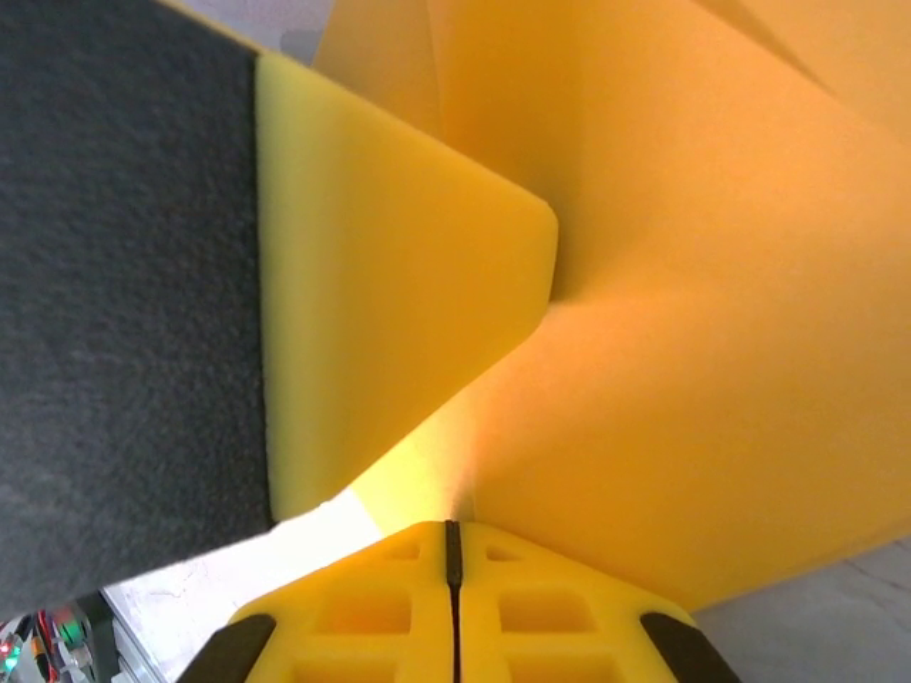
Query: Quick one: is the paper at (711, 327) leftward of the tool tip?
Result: no
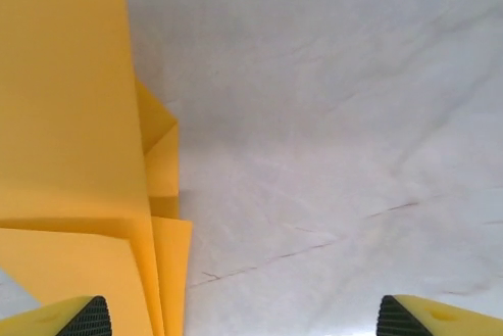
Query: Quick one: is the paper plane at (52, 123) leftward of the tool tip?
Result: yes
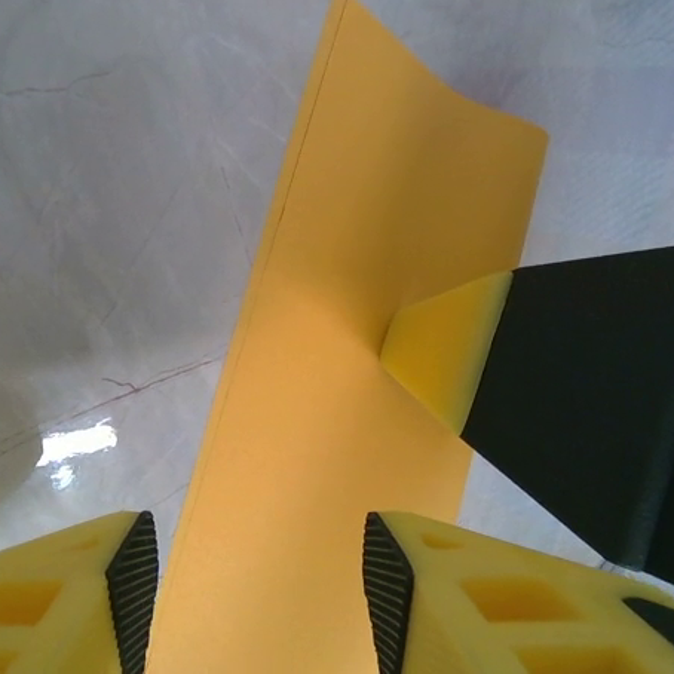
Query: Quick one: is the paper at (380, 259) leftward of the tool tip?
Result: no
